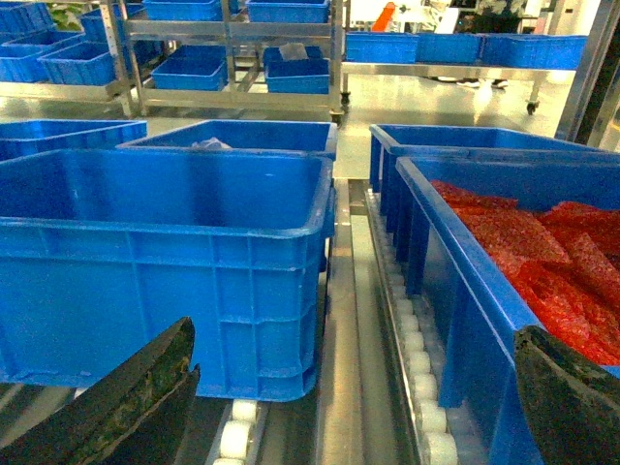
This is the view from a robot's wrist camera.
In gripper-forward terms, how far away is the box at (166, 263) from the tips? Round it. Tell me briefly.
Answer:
17 centimeters more.
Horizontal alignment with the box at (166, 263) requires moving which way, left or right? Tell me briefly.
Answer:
Left, I think.
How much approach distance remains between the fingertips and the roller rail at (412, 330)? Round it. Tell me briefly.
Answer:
Close to 28 centimeters.
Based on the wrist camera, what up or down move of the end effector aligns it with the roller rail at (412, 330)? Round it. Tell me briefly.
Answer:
26 centimeters down.
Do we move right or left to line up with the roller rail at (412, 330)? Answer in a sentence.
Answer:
The answer is right.
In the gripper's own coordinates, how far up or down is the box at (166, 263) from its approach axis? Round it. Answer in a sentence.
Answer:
Shift 9 centimeters down.
